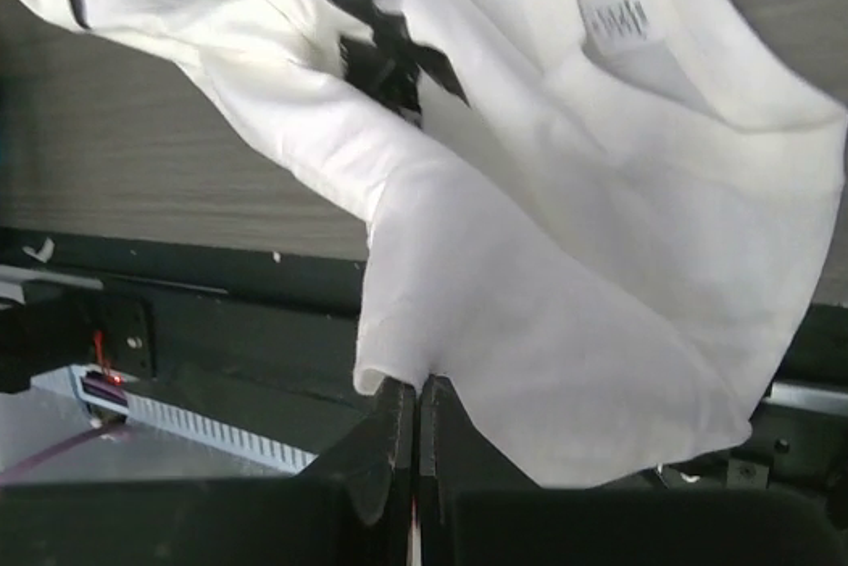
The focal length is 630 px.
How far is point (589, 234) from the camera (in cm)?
28.9
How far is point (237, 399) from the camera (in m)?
0.478
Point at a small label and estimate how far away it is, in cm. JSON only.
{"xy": [621, 26], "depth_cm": 27.5}
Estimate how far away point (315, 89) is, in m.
0.294
